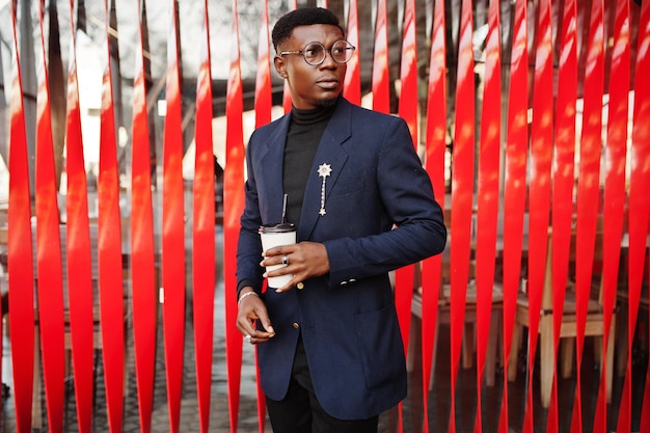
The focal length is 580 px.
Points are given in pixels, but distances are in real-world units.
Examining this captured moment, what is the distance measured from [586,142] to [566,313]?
1.54m

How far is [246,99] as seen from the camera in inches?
121

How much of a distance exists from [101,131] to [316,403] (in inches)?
58.7

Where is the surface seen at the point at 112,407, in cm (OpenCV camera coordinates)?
(-90, 81, 247)

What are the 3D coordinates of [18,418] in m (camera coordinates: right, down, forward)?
(-1.30, 0.86, 2.46)

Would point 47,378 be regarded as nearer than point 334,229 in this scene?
No

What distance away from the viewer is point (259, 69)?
2469 mm

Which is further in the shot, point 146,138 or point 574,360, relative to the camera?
point 574,360

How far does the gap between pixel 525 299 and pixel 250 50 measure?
2364mm

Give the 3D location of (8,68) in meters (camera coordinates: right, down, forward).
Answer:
(-1.39, -0.65, 2.54)

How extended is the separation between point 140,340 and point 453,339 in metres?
1.35

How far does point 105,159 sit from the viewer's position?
7.90ft

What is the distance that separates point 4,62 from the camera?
101 inches

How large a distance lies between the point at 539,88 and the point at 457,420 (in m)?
2.00

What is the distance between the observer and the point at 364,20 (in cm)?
310

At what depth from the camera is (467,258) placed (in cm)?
254

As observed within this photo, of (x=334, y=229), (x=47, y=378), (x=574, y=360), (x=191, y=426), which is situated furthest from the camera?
(x=574, y=360)

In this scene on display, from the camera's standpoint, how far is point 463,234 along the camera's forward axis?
2561 mm

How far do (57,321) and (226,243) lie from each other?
786mm

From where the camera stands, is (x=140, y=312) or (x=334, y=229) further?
(x=140, y=312)

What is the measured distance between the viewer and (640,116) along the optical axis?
2.53m

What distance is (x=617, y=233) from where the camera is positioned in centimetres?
261

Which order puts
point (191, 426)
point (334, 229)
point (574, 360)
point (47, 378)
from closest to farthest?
point (334, 229)
point (47, 378)
point (191, 426)
point (574, 360)
